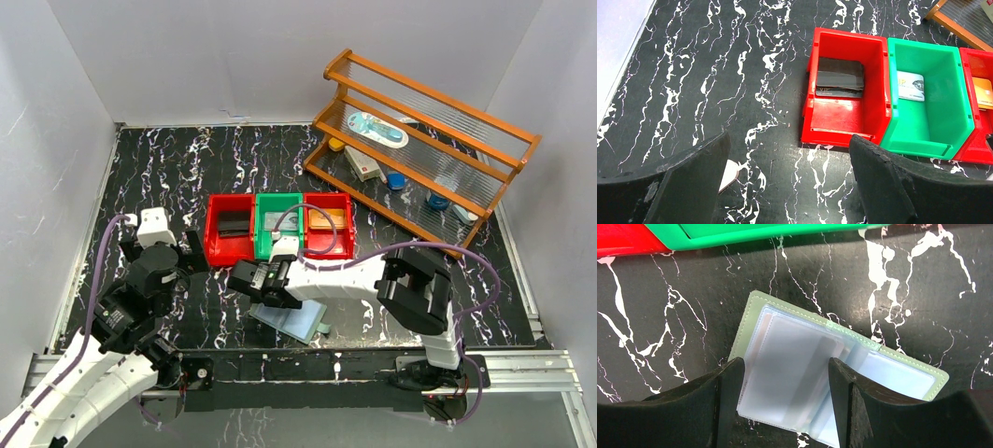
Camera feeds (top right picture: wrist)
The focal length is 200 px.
(1) What's the left-right separation from the fingertips to the tan-gold card at pixel (x=982, y=90)?
(A) right: 36 centimeters
(B) left: 36 centimeters
Solution: A
(2) from the fingertips, is the silvery grey card at pixel (x=911, y=85) under 19 centimeters away
(A) Yes
(B) No
Solution: B
(3) side-to-side offset of the dark card at pixel (x=840, y=79) from fingertips
(A) right: 9 centimeters
(B) left: 9 centimeters
Solution: A
(4) Would the gripper still be short of the dark card at pixel (x=840, y=79) after advancing 8.6 centimeters in the direction it points?
(A) No
(B) Yes
Solution: B
(5) How far must I push the gripper forward so the fingertips line up with the tan-gold card at pixel (x=982, y=90)?
(A) 41 centimeters
(B) 19 centimeters
(C) 88 centimeters
(D) 191 centimeters
Solution: B
